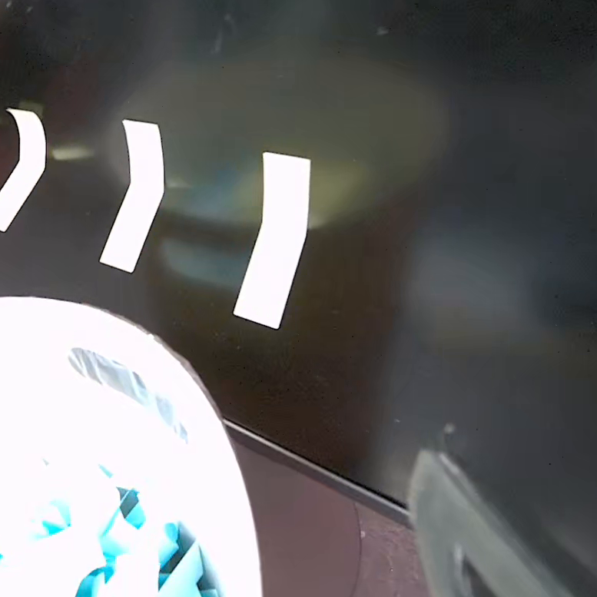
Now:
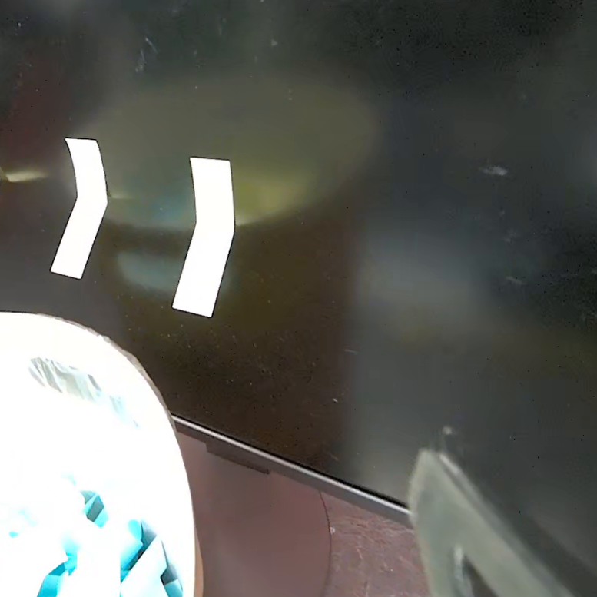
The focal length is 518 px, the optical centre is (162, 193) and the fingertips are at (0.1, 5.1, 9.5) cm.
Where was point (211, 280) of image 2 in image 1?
[282, 290]
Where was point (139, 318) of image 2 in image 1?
[186, 313]
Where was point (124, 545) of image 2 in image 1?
[161, 548]
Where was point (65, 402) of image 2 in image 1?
[105, 397]
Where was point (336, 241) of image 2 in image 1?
[394, 241]
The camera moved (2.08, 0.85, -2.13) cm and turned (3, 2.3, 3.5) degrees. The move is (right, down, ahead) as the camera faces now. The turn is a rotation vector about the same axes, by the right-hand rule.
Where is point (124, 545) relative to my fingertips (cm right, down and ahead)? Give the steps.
In image 1: (161, 548)
Lens distortion: small
With the camera's turn undone = (161, 548) rotated by (-3, -2.3, -3.5) degrees = (163, 589)
Disparity in y = 589 - 545 = 44 px
Pixels from centre = 589 - 193 = 396 px
Depth = (focal length * move down - pixels from centre * move ahead) / disparity = (518 * 0.85 - 396 * (-2.13)) / 44 = (440.3 - (-843.48)) / 44 = 1283.78 / 44 = 29.2 cm
Right of the camera ≈ -2.2 cm
Down from the camera ≈ 18.6 cm
Offset = (right, down, depth) - fingertips = (-2.2, 18.6, 29.2) - (0.1, 5.1, 9.5) = (-2.3, 13.5, 19.7) cm
Between the fingers? no
